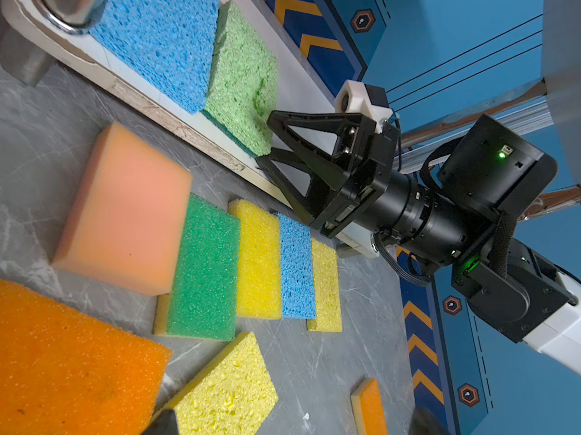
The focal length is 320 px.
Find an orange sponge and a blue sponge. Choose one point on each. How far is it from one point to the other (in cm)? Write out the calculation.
Orange sponge: at (35, 376), depth ≈ 17.1 cm
Blue sponge: at (299, 305), depth ≈ 39.9 cm
Difference across the image ≈ 14.3 cm
Depth difference = 39.9 − 17.1 = 22.8 cm
Total distance = √(difference across the image² + depth difference²) = √(14.3² + 22.8²) = 26.9 cm
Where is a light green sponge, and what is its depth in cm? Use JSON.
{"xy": [245, 69], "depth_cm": 28.3}
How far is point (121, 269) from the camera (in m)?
0.21
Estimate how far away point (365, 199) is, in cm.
25.9
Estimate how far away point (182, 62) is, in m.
0.23
